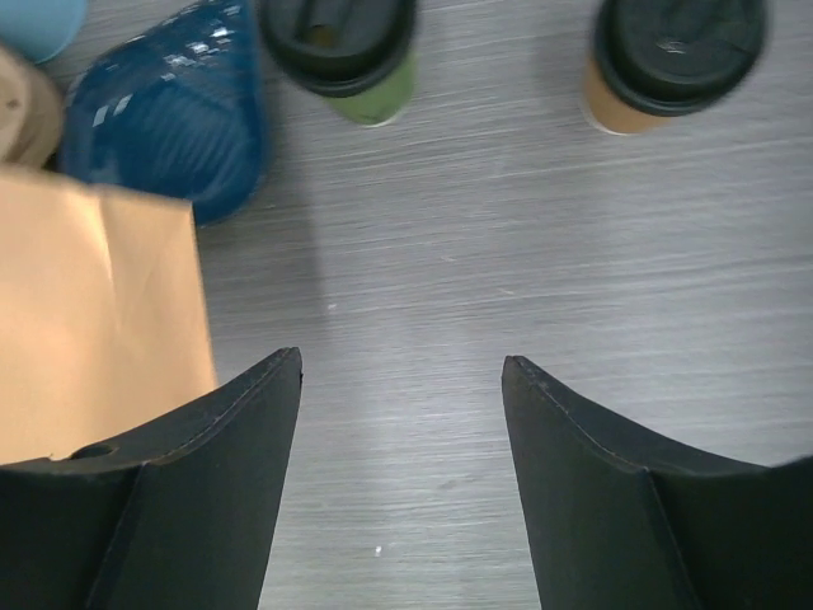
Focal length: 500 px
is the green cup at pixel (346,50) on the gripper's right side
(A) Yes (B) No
(B) No
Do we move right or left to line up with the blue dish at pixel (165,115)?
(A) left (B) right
(A) left
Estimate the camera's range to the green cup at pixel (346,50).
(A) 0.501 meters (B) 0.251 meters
(B) 0.251 meters
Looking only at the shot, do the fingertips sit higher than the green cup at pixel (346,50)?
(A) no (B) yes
(A) no
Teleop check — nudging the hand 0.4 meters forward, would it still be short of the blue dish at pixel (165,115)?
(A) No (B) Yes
(A) No
